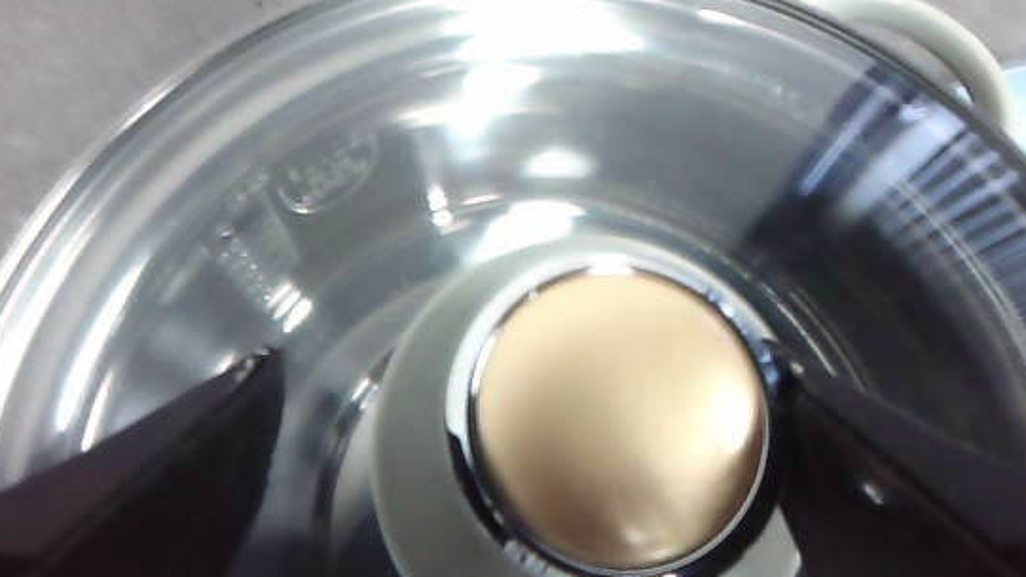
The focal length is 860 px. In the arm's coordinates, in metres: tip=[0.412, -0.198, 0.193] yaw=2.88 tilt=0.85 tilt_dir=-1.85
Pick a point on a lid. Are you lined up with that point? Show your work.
Lid: pixel (465, 99)
Spot straight below the gripper: (518, 370)
Gap right in the picture ≈ -0.013 m
Gap up in the picture ≈ 0.086 m
Picture right, in the arm's axes = (cos(yaw), sin(yaw)) = (cos(2.88), sin(2.88)) = (-0.966, 0.259)
Picture up, in the arm's axes = (-sin(yaw), cos(yaw)) = (-0.259, -0.966)
Move = gap right · picture right + gap up · picture up = -0.013 · (-0.966, 0.259) + 0.086 · (-0.259, -0.966) = (-0.010, -0.086) m
Target = tip + move = (0.412, -0.198) + (-0.010, -0.086) = (0.402, -0.284) m
Length of the move = √((-0.010)² + (-0.086)²) = 0.087 m
Lined up (within 0.02 m)? 0.087 ≥ 0.02, so no
